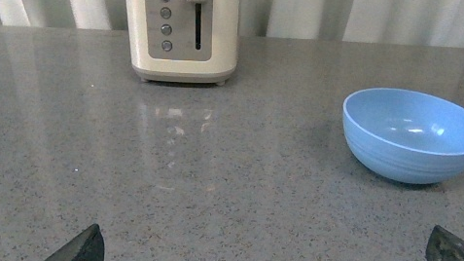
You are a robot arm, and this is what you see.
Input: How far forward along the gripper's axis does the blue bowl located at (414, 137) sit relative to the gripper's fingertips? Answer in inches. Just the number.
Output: 11.7
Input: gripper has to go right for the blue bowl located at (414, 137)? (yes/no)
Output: yes
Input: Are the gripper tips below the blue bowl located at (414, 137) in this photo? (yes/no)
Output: yes
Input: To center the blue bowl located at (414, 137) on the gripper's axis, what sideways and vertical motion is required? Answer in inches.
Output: 7.8 right / 4.8 down
